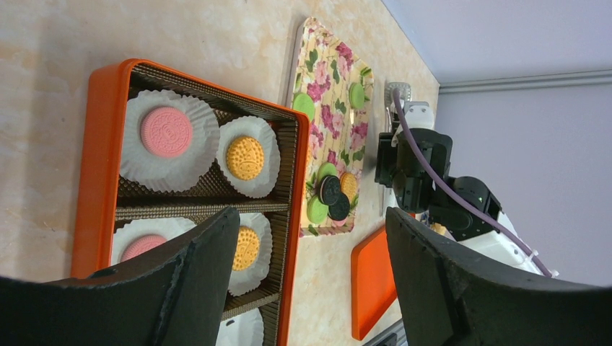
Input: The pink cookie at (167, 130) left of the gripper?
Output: yep
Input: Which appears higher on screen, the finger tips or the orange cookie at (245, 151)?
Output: the orange cookie at (245, 151)
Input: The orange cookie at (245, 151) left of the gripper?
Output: yep
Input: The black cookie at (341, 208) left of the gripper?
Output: nope
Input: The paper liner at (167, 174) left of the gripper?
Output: yep
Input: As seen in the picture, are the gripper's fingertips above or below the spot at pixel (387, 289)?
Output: above
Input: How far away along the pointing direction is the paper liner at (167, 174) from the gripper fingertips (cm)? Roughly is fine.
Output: 9 centimeters
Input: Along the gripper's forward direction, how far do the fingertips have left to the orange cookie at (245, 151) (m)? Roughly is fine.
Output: 0.16 meters
